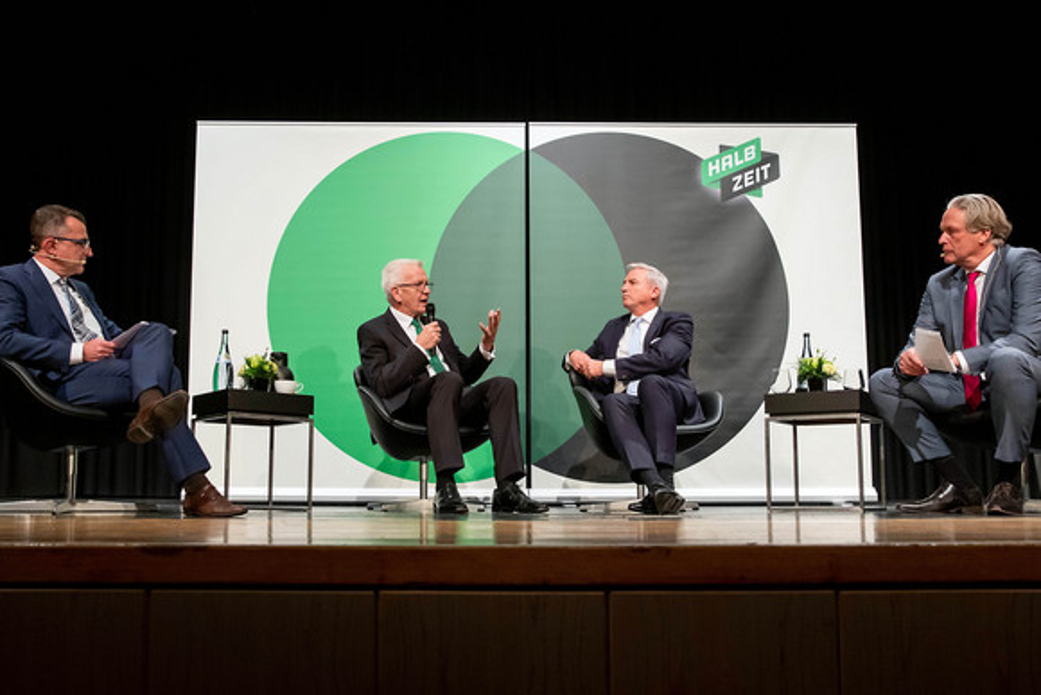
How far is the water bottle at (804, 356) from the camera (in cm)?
437.5
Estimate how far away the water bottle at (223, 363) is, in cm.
413.3
